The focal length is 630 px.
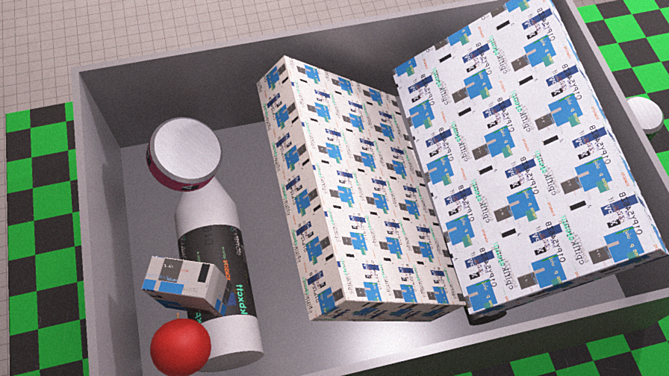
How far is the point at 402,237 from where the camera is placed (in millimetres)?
704

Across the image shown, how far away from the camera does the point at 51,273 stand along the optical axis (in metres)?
0.78

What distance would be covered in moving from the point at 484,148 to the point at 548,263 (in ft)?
0.48

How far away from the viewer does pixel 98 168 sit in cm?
71.2

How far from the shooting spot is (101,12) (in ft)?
6.18

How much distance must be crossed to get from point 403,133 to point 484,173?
0.16 meters

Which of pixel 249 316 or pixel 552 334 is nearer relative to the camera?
pixel 552 334

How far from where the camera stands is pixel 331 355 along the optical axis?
735 millimetres

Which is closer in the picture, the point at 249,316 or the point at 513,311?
the point at 249,316

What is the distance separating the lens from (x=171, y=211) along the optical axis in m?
0.82

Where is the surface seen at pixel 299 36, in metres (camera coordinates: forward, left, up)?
(0.744, 0.042, 0.179)

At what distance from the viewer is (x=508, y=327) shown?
585 mm

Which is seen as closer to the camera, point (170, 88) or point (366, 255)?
point (366, 255)

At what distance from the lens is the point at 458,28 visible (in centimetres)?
80.2

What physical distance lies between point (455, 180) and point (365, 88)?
0.18 m

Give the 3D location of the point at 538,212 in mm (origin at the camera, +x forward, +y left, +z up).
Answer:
(649, -210, -26)

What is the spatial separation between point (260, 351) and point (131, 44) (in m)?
1.39

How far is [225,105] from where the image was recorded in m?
0.83

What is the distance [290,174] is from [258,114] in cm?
20.8

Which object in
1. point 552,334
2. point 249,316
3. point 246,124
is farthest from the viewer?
point 246,124

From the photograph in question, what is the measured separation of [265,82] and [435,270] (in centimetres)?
29.5

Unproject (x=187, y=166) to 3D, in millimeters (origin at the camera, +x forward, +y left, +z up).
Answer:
(723, 168, 24)

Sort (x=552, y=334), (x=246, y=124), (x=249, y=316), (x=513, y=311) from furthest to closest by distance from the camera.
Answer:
(x=246, y=124), (x=513, y=311), (x=249, y=316), (x=552, y=334)
